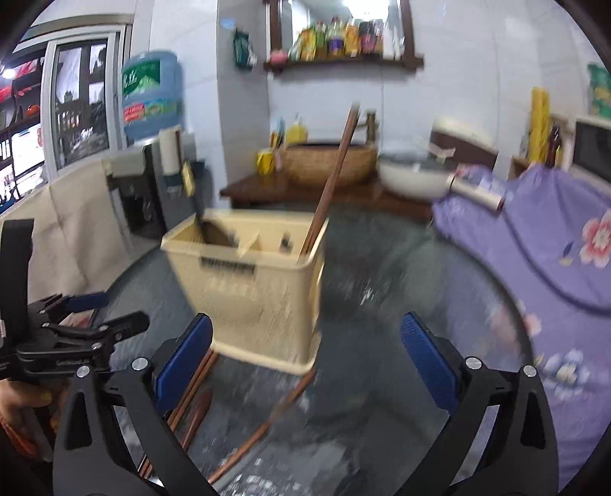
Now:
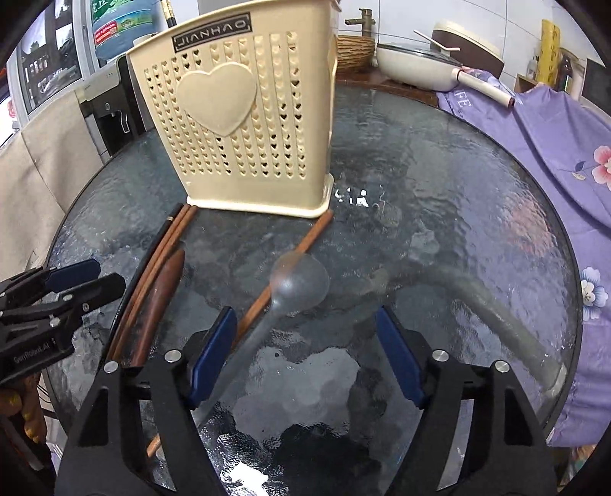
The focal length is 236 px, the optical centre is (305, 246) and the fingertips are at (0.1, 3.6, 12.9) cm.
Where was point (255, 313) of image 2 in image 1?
[257, 436]
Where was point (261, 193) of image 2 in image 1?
[264, 351]
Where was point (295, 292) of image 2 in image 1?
[285, 425]
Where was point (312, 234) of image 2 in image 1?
[299, 389]
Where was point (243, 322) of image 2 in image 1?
[250, 440]
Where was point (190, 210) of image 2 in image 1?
[213, 355]
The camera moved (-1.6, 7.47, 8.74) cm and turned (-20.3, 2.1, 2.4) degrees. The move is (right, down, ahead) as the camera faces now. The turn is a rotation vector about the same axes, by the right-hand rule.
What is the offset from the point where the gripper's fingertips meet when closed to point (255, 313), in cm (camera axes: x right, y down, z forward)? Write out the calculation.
In image 1: (257, 436)
Lens distortion: too large to triangulate
Estimated depth ~ 13.1 cm
Right of the camera ~ -2.9 cm
Down from the camera ~ 3.9 cm
Offset = (right, down, depth) - fingertips = (-2.9, 3.9, 13.1) - (0.1, 3.6, 12.9) = (-3.0, 0.3, 0.2) cm
Between the fingers? maybe
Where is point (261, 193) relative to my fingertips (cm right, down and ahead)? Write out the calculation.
In image 1: (264, 351)
Lens distortion: too large to triangulate
Estimated depth ~ 17.8 cm
Right of the camera = (x - centre x) * depth / focal length = (261 - 305) * 17.8 / 236 = -3.3 cm
Down from the camera = (y - centre y) * depth / focal length = (193 - 246) * 17.8 / 236 = -4.0 cm
Offset = (right, down, depth) - fingertips = (-3.3, -4.0, 17.8) - (0.1, 3.6, 12.9) = (-3.4, -7.6, 4.9) cm
Between the fingers? no
